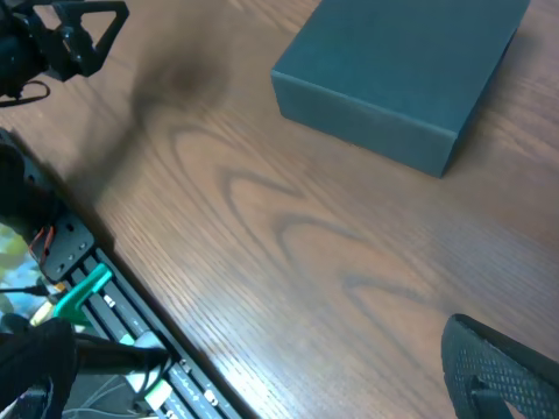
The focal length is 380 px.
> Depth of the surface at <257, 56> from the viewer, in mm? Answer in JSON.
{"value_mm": 534}
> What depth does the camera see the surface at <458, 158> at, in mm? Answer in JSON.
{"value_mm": 423}
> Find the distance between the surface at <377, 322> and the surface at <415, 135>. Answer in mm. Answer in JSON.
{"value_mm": 183}
